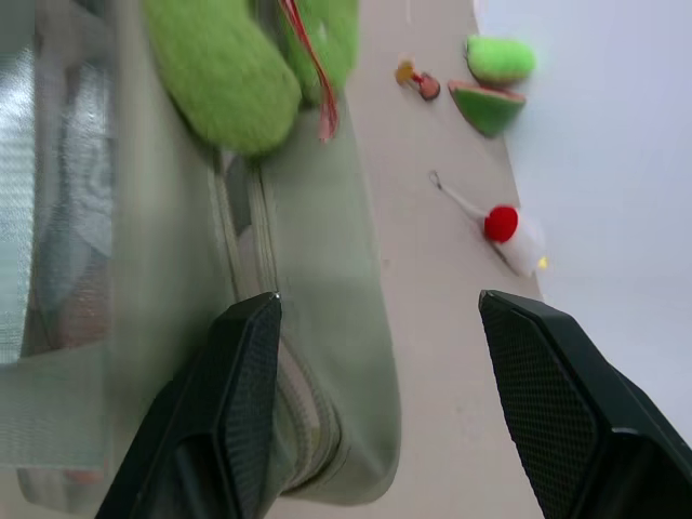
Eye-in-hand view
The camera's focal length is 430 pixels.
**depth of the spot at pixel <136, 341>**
It's 7.6 centimetres away.

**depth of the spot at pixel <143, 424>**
It's 6.3 centimetres away.

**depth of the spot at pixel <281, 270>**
It's 12.2 centimetres away.

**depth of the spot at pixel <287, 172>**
It's 12.6 centimetres away.

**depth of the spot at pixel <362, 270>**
It's 12.3 centimetres away.

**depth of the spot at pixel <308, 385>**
It's 10.5 centimetres away.

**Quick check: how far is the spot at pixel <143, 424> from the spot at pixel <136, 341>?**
Just about 1.8 centimetres.

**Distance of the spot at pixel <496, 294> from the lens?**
Estimated at 9.7 centimetres.

